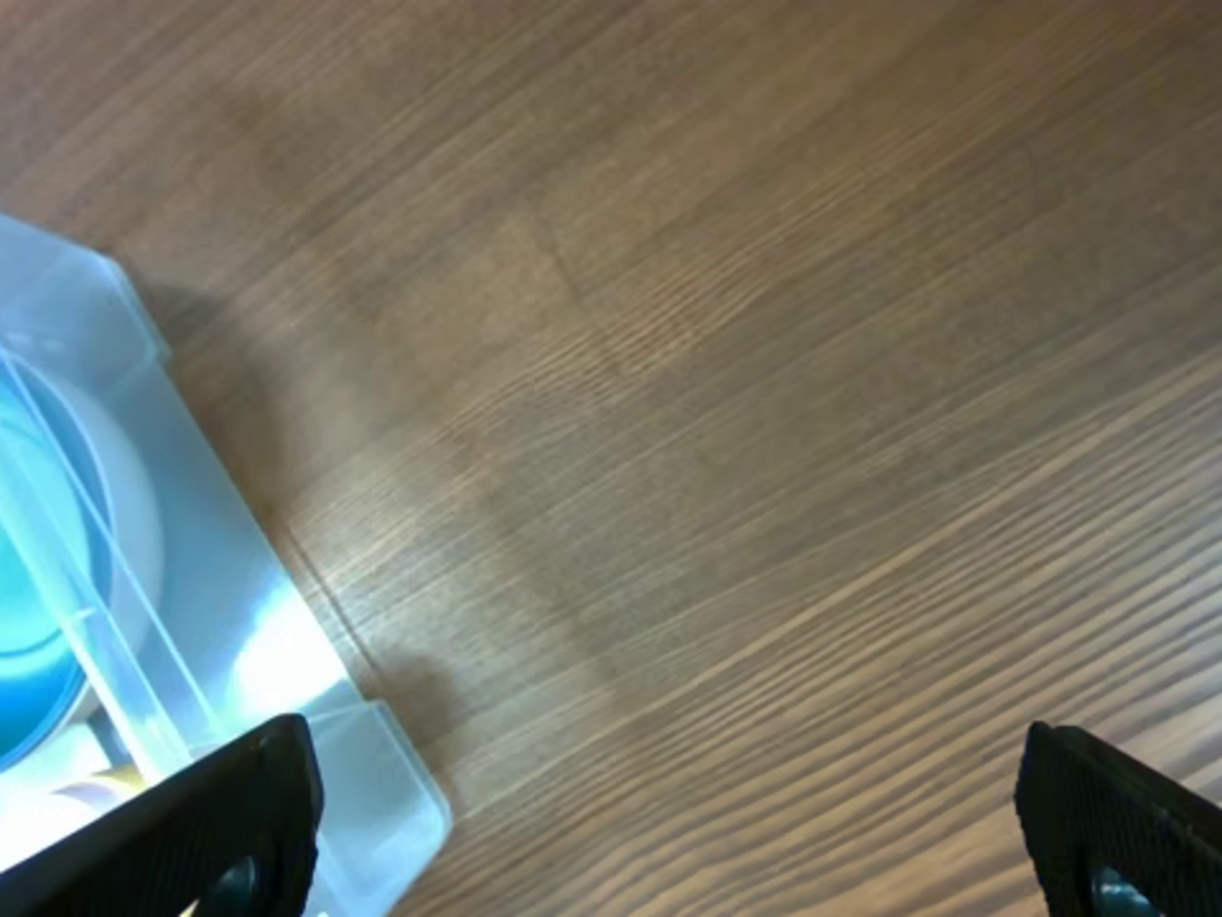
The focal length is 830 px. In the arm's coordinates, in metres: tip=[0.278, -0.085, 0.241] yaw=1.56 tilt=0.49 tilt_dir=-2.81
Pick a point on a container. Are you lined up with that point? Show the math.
Container: pixel (146, 564)
Spot straight below the gripper: (800, 559)
Error right in the picture ≈ -0.236 m
Error up in the picture ≈ -0.001 m
Picture right, in the arm's axes = (cos(yaw), sin(yaw)) = (cos(1.56), sin(1.56)) = (0.011, 1.000)
Picture up, in the arm's axes = (-sin(yaw), cos(yaw)) = (-1.000, 0.011)
Move = error right * picture right + error up * picture up = -0.236 * (0.011, 1.000) + (-0.001) * (-1.000, 0.011) = (-0.002, -0.236) m
Goal = tip + move = (0.278, -0.085) + (-0.002, -0.236) = (0.276, -0.321) m
Distance to move = sqrt((-0.002)^2 + (-0.236)^2) = 0.236 m
Lined up (within 0.02 m)? 0.236 >= 0.02, so no
